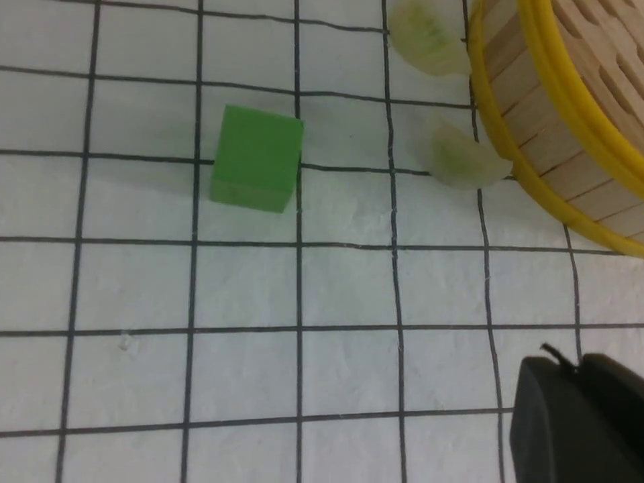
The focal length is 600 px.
1. Tell me the distance from the viewpoint to the green cube at (258, 158). (in centimetres)
25.7 cm.
2. What distance is the surface at (450, 27) from the camera at in centimetres?
33.4 cm.
3. The surface at (260, 223) — depth in centimetres?
28.5 cm.
4. Length of the straight line joining the surface at (560, 139) and the green cube at (258, 158) in centimetres?
13.8 cm.
5. What's the depth of the surface at (17, 334) in this frame in centimetres?
25.0 cm.
